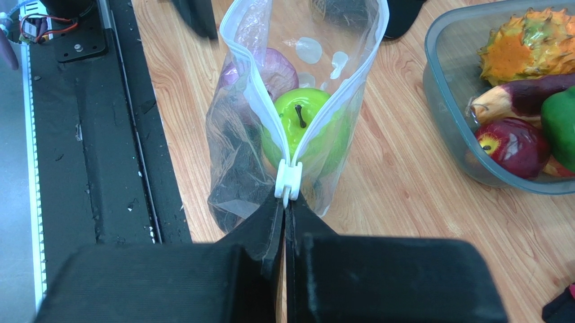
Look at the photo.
Measured point to point, the slider at (289, 180) and the apple at (297, 124) are 11.9cm apart.
From the camera's viewpoint, the closer of the fruit tray at (445, 134) and the zipper at (257, 96) is the zipper.
Measured from the camera, the apple at (297, 124) is 23.5cm away.
The camera sees the point at (165, 226) at a depth of 34.2cm.
The distance between the camera and the point at (556, 213) comes out to 35.1cm.
Measured from the camera, the point at (558, 151) sits behind the point at (170, 283) by 26.5cm.
Looking at the slider at (289, 180) and the point at (100, 145), what sits nearer the lens is the slider at (289, 180).
